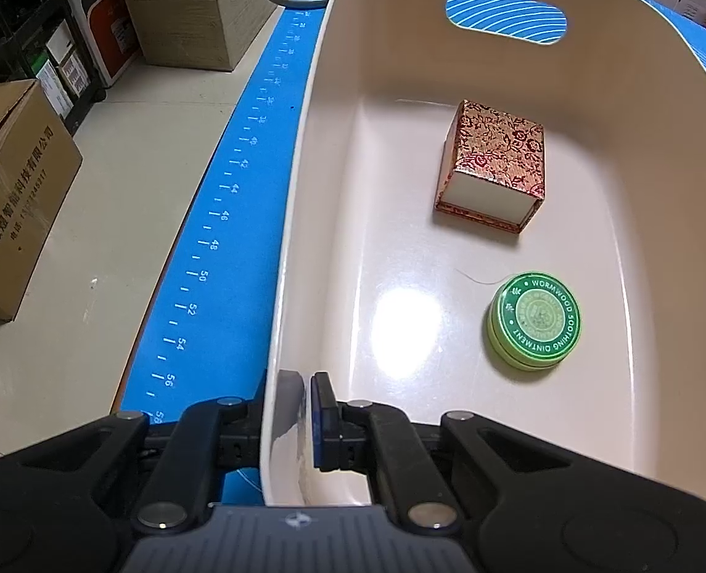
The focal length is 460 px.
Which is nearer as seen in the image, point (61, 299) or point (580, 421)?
point (580, 421)

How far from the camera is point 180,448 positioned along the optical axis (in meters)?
0.078

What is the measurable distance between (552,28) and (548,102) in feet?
0.502

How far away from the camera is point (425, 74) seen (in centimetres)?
28.4

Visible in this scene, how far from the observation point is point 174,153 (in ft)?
2.797

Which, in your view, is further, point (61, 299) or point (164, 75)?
point (164, 75)

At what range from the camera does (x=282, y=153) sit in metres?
0.277

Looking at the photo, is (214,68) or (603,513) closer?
(603,513)

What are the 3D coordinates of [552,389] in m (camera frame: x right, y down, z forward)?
(0.106, 0.054, 0.221)

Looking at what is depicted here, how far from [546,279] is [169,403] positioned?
0.659 feet

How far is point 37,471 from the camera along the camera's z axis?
5.6 centimetres

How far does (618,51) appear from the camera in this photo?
0.236 meters

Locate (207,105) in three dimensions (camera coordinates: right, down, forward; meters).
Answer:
(-0.312, -0.399, 0.915)

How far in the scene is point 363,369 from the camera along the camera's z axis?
0.721ft

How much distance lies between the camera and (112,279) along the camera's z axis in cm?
72.6

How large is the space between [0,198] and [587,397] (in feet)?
2.701

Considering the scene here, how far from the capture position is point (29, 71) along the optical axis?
653 millimetres

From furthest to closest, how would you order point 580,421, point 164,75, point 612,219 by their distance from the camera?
point 164,75
point 612,219
point 580,421

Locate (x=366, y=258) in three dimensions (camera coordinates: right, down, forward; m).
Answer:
(0.007, -0.015, 0.246)

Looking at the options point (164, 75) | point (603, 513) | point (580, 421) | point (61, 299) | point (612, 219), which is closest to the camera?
point (603, 513)

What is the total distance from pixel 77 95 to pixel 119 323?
1.849 ft

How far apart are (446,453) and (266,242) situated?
0.182 m

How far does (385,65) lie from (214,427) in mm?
260
